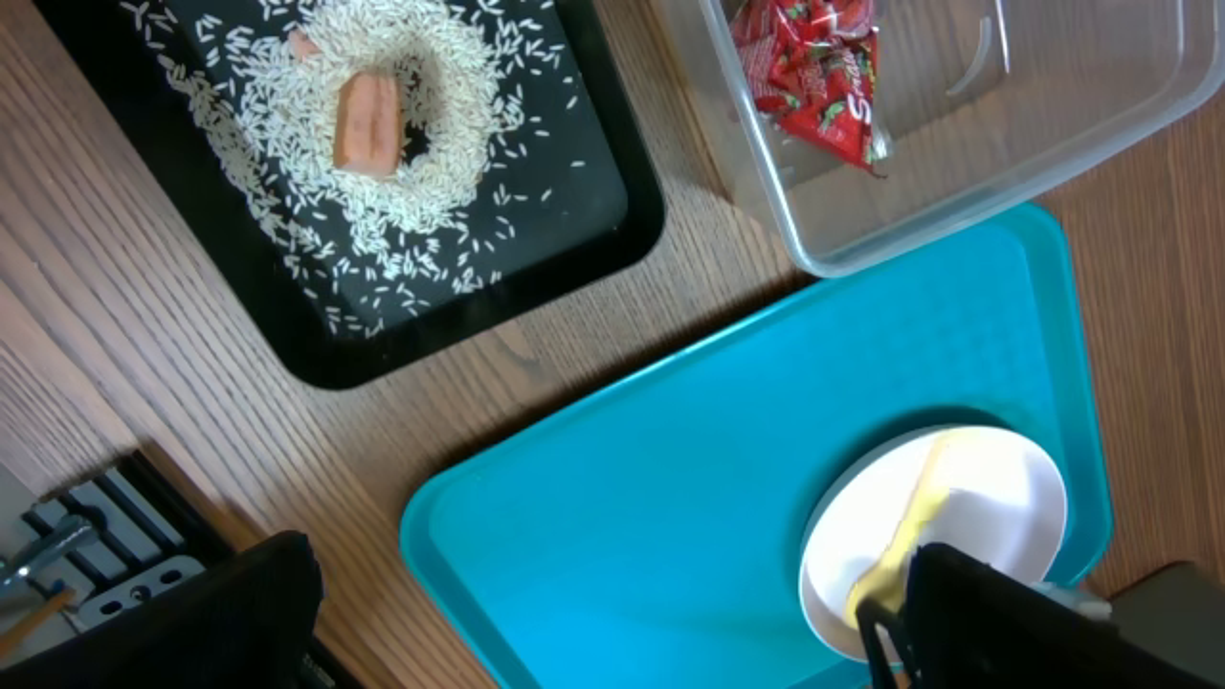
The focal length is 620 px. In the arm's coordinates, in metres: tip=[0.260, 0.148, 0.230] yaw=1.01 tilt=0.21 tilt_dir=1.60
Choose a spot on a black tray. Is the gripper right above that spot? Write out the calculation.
Black tray: pixel (567, 249)
Where the gripper would land: (533, 258)
Offset right in the picture: about 0.018 m
Offset up in the picture: about 0.004 m
Picture right, in the arm's axes = (cos(yaw), sin(yaw)) = (cos(1.01), sin(1.01)) = (0.532, 0.847)
Picture up, in the arm's axes = (-sin(yaw), cos(yaw)) = (-0.847, 0.532)
Move = offset right * picture right + offset up * picture up = 0.018 * (0.532, 0.847) + 0.004 * (-0.847, 0.532) = (0.006, 0.017) m
New position = tip + move = (0.260, 0.148) + (0.006, 0.017) = (0.266, 0.165) m
Length of the move = sqrt(0.006^2 + 0.017^2) = 0.018 m
Lined up (within 0.02 m)? 0.018 < 0.02, so yes
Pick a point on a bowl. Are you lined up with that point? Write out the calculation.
Bowl: pixel (1002, 519)
Where the gripper would land: (533, 258)
Offset right in the picture: about 0.310 m
Offset up in the picture: about -0.188 m
Picture right, in the arm's axes = (cos(yaw), sin(yaw)) = (cos(1.01), sin(1.01)) = (0.532, 0.847)
Picture up, in the arm's axes = (-sin(yaw), cos(yaw)) = (-0.847, 0.532)
Move = offset right * picture right + offset up * picture up = 0.310 * (0.532, 0.847) + (-0.188) * (-0.847, 0.532) = (0.324, 0.163) m
New position = tip + move = (0.260, 0.148) + (0.324, 0.163) = (0.584, 0.311) m
Length of the move = sqrt(0.324^2 + 0.163^2) = 0.363 m
Lined up (within 0.02 m)? 0.363 >= 0.02, so no
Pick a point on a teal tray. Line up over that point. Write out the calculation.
Teal tray: pixel (601, 542)
Where the gripper would land: (533, 258)
Offset right in the picture: about 0.035 m
Offset up in the picture: about -0.178 m
Picture right, in the arm's axes = (cos(yaw), sin(yaw)) = (cos(1.01), sin(1.01)) = (0.532, 0.847)
Picture up, in the arm's axes = (-sin(yaw), cos(yaw)) = (-0.847, 0.532)
Move = offset right * picture right + offset up * picture up = 0.035 * (0.532, 0.847) + (-0.178) * (-0.847, 0.532) = (0.169, -0.065) m
New position = tip + move = (0.260, 0.148) + (0.169, -0.065) = (0.429, 0.083) m
Length of the move = sqrt(0.169^2 + (-0.065)^2) = 0.181 m
Lined up before moving (within 0.02 m)? 0.181 >= 0.02, so no
